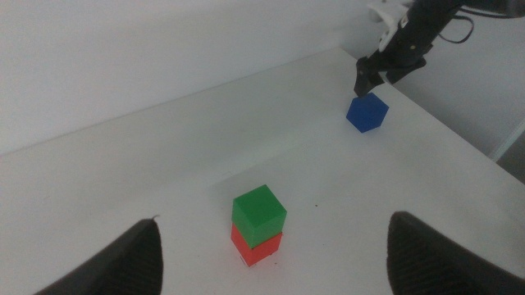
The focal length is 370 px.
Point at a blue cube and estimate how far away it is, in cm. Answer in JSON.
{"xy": [367, 112], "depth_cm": 68.6}
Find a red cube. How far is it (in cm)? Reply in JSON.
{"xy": [257, 250], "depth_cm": 48.6}
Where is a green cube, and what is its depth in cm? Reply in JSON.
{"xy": [260, 215], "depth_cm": 44.9}
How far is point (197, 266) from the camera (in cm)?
50.5
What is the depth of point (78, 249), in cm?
51.0
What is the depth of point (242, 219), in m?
0.461
